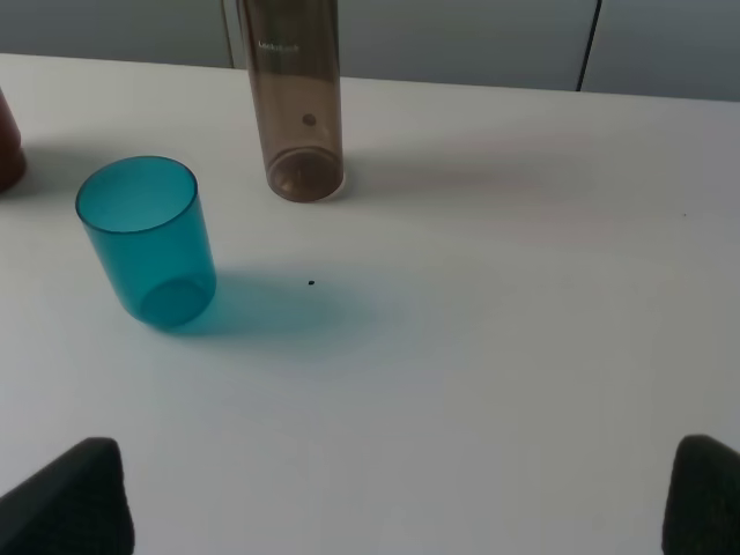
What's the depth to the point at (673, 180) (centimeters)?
50.2
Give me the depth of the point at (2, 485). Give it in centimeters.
33.6
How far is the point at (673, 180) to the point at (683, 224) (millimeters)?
46
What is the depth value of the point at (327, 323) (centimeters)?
40.5
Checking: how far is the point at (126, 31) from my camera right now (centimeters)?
74.3
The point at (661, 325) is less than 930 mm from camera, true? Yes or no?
yes
